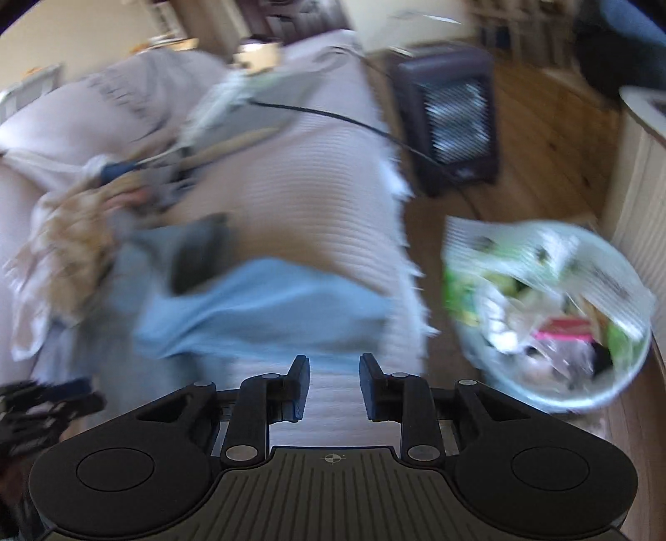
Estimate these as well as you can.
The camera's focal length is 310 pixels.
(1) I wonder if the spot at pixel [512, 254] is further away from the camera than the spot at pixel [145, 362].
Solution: Yes.
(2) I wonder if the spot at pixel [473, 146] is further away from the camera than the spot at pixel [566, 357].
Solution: Yes.
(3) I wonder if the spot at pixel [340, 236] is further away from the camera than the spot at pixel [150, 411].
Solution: Yes.
